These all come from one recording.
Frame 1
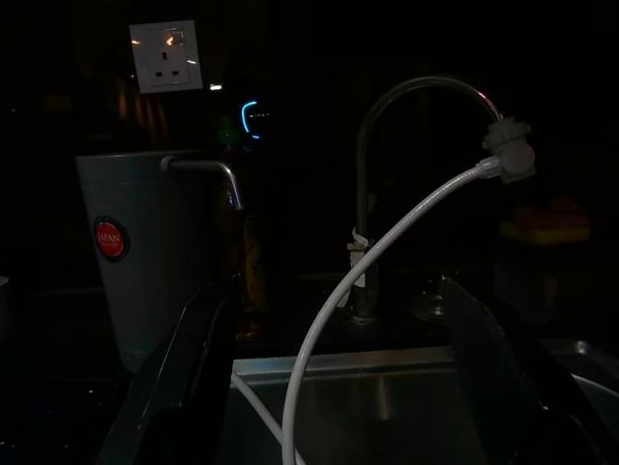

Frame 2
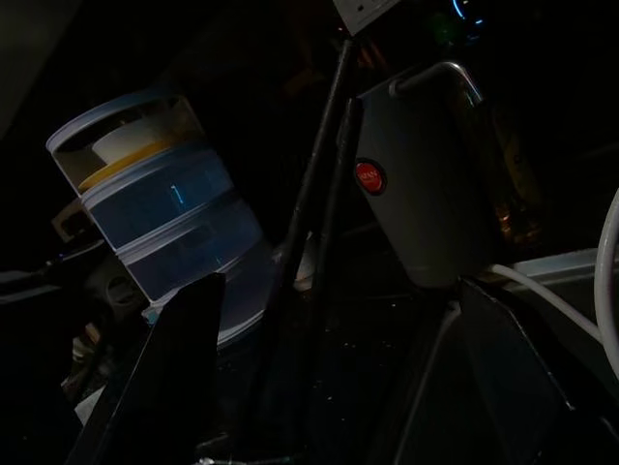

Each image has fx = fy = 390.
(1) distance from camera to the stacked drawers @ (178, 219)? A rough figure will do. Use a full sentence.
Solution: In this image, the depth of the stacked drawers @ (178, 219) is roughly 60 centimetres.
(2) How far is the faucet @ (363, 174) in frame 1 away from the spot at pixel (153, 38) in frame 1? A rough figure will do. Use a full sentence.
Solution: Going straight from the faucet @ (363, 174) in frame 1 to the spot at pixel (153, 38) in frame 1 covers 31 centimetres.
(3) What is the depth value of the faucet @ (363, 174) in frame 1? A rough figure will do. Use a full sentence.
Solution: The faucet @ (363, 174) in frame 1 is at a depth of 47 centimetres.
